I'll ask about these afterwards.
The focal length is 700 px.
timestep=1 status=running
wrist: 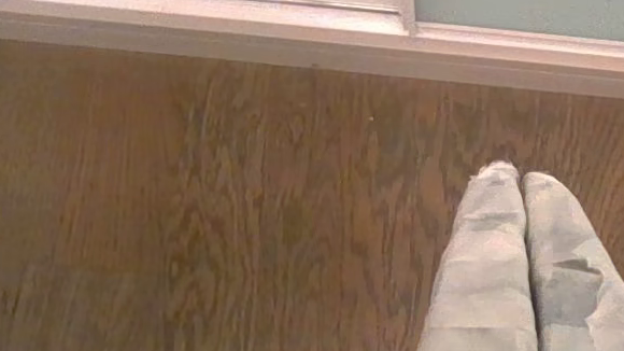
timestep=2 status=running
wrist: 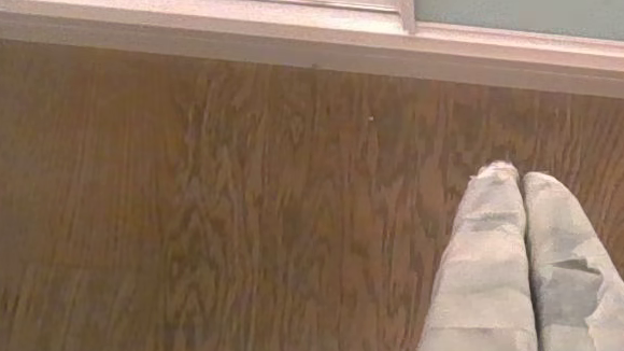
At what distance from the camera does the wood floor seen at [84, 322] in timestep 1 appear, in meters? 0.684m.
